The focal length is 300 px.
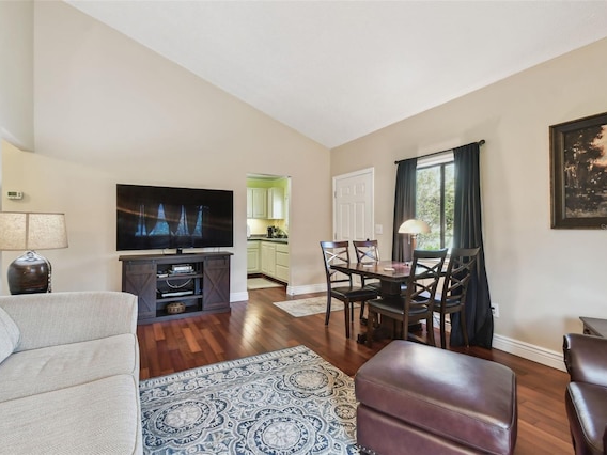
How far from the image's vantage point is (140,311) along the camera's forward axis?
348 centimetres

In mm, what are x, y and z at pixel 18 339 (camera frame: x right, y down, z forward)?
(-1573, 616, 1595)

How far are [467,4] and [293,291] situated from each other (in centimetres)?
410

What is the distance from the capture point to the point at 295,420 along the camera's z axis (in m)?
1.74

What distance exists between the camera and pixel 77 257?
137 inches

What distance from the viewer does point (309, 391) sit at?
203 centimetres

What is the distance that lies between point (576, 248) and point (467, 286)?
856 millimetres

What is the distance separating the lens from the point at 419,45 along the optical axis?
268 centimetres

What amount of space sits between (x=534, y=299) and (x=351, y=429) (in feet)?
6.81

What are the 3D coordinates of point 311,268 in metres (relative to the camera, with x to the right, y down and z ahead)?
(0.13, 0.72, 5.18)

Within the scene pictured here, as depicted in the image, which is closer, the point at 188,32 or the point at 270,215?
the point at 188,32

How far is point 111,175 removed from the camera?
3.66m

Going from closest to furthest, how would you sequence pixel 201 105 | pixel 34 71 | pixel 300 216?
pixel 34 71 < pixel 201 105 < pixel 300 216

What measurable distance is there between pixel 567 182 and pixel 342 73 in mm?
2351

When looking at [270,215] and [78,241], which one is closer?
[78,241]

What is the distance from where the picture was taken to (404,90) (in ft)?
10.9

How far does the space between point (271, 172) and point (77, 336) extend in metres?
3.47

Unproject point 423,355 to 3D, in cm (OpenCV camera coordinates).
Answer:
(65, 69, 162)

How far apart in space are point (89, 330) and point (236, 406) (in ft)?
3.41

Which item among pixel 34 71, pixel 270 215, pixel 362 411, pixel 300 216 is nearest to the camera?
pixel 362 411

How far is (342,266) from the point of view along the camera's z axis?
317 centimetres

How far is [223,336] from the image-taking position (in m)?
3.08

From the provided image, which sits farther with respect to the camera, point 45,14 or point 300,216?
point 300,216
